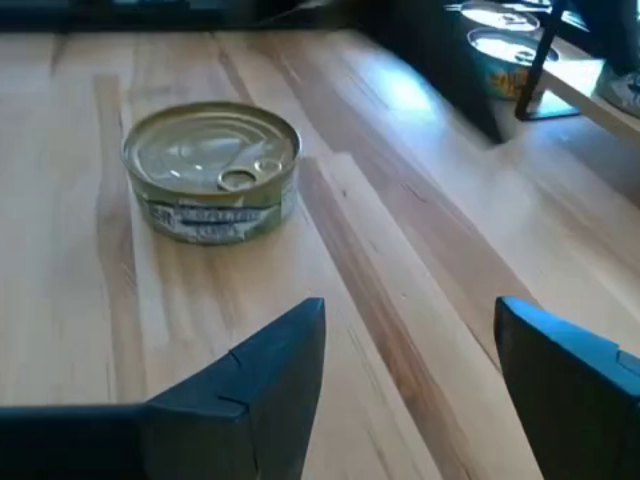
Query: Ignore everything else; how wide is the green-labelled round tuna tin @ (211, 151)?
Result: 7 centimetres
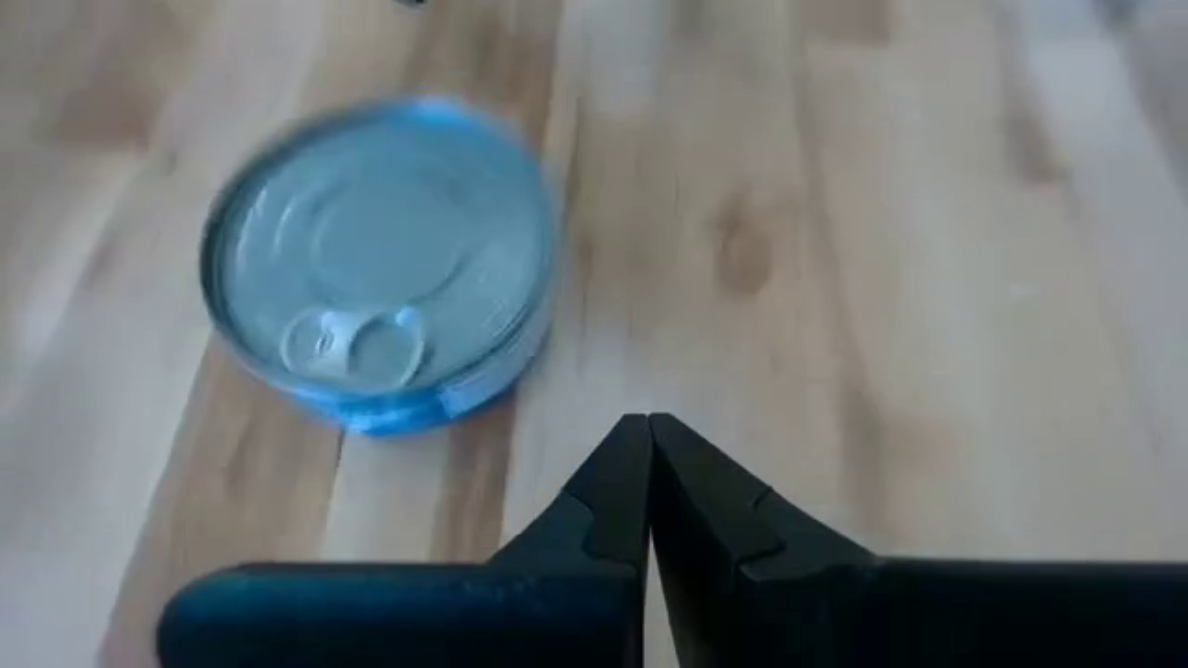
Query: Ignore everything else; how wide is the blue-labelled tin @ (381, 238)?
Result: 8 centimetres
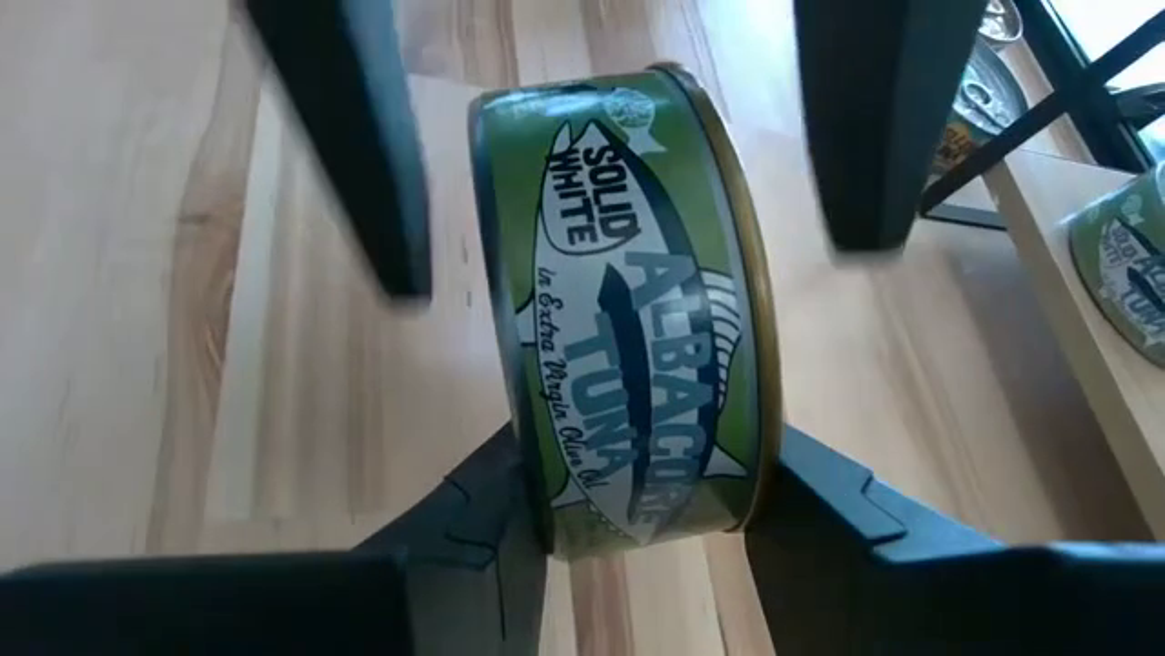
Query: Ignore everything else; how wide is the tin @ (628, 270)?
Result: 3 centimetres
